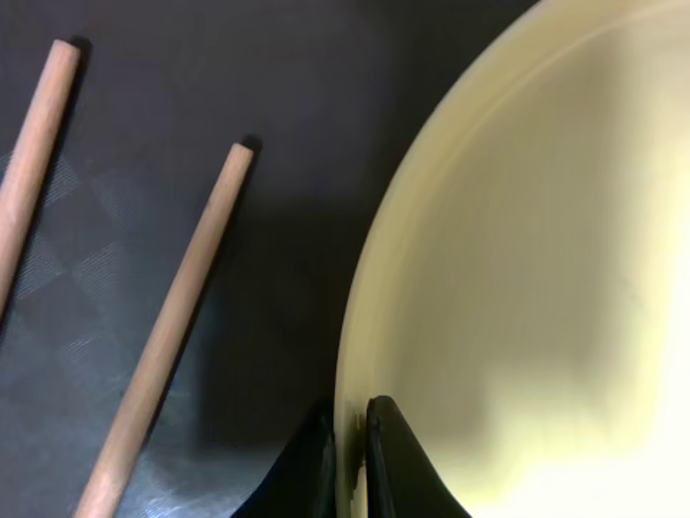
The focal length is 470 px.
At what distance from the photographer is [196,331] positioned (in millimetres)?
93

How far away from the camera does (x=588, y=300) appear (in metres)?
0.10

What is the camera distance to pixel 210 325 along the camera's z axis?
93 millimetres

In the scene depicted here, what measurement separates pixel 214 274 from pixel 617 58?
0.09m

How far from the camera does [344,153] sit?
0.306ft

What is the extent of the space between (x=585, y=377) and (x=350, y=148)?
71 millimetres

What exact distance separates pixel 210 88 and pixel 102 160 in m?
0.03

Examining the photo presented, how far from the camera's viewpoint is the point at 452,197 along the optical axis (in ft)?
0.30

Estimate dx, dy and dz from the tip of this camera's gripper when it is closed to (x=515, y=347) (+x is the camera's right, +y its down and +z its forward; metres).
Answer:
(0.037, -0.015, 0.003)

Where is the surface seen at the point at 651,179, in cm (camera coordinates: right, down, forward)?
(6.5, -1.7, 9.8)

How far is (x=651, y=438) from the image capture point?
4.11 inches

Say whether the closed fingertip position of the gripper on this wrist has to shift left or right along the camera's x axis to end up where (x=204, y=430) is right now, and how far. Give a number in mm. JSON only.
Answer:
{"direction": "left", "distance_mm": 28}

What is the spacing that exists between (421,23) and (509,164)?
33 mm

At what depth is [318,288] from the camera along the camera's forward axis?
0.10 metres

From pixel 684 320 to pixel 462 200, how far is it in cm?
5.9

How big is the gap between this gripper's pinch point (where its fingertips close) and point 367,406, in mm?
10

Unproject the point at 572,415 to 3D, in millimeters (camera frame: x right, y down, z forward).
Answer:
(50, 34, 102)

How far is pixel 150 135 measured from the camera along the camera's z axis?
0.292 feet

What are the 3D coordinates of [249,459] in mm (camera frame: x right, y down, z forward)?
(-20, 41, 96)

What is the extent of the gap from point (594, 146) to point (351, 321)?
6.2cm

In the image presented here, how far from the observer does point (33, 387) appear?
3.54 inches
